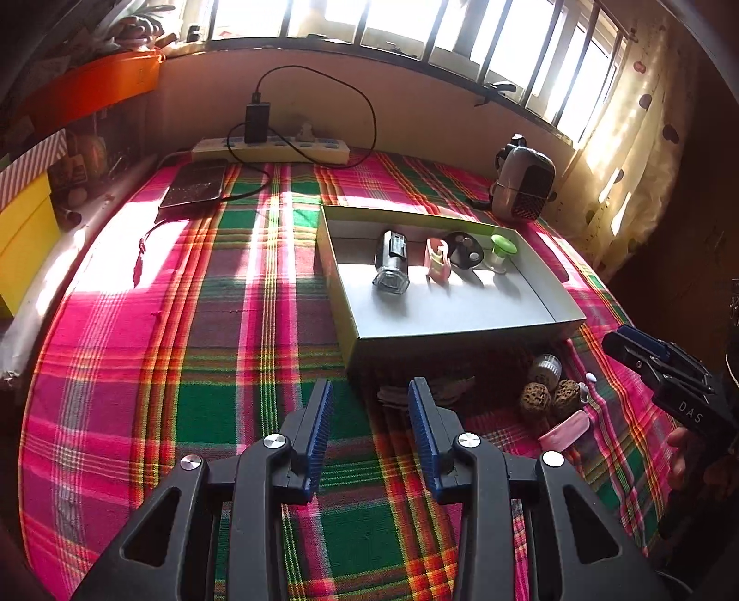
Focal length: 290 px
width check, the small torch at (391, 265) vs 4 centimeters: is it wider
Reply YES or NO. NO
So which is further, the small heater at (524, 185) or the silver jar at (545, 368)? The small heater is deeper.
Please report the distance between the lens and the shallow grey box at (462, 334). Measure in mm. About 173 millimeters from the camera.
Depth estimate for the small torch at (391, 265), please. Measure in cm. Approximately 22 centimeters.
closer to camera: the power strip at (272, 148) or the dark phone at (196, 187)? The dark phone is the nearer one.
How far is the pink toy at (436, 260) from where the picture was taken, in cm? Close to 26 centimeters.
